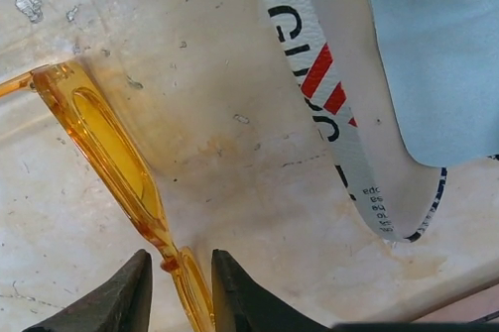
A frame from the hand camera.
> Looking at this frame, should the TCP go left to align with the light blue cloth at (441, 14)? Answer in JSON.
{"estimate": false}
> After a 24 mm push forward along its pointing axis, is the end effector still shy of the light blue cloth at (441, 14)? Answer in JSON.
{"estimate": true}
